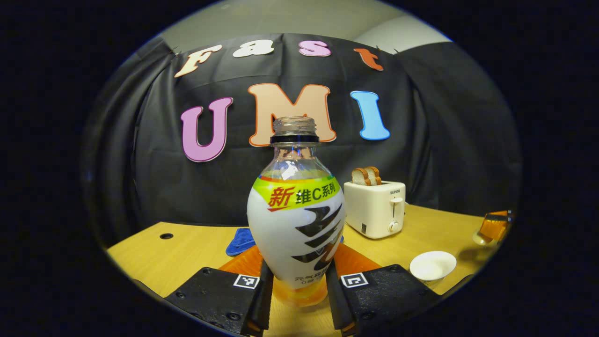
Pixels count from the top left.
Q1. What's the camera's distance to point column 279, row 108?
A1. 63 centimetres, roughly.

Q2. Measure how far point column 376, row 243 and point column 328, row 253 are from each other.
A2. roughly 36 centimetres

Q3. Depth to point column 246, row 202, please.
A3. Estimated at 64 centimetres.

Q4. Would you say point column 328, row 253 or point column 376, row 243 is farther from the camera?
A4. Point column 376, row 243 is the more distant one.

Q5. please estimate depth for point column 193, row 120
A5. Somewhere near 59 centimetres.

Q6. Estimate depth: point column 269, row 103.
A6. Depth: 62 centimetres.

